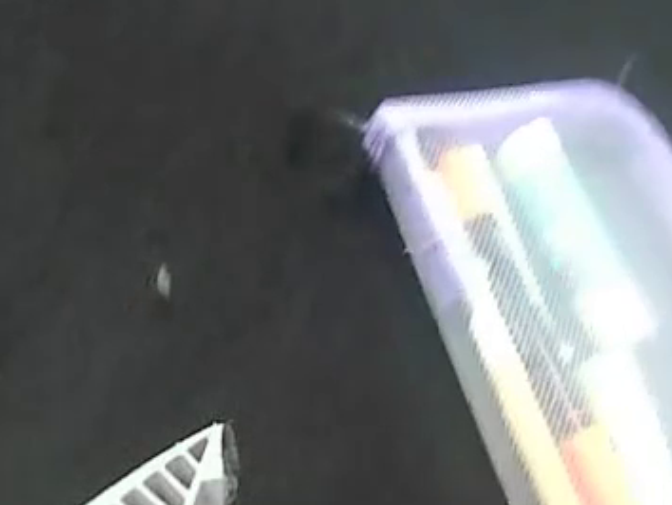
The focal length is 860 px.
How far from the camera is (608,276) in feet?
1.048

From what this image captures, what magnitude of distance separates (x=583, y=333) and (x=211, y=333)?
0.132m

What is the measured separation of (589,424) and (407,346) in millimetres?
67

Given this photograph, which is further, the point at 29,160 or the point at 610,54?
the point at 610,54

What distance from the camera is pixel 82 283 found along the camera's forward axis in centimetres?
26.1

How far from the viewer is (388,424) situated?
271 millimetres

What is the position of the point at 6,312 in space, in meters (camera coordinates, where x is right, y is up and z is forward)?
(-0.096, -0.017, 0.251)

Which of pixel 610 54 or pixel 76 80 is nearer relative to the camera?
pixel 76 80

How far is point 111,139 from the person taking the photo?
285mm

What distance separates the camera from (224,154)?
296 mm

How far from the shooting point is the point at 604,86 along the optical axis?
36.3cm

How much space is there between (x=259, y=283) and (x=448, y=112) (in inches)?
3.69

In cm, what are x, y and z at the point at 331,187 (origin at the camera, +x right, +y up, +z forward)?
(-0.2, 2.3, 30.3)

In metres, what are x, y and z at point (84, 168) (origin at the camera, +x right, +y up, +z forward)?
(-0.081, 0.027, 0.278)

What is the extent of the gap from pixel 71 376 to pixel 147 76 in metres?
0.110

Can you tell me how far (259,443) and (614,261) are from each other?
0.153 m

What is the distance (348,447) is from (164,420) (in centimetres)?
5.7

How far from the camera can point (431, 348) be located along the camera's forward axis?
0.288 meters

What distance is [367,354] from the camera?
0.918 feet

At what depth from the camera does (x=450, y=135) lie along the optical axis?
1.031ft
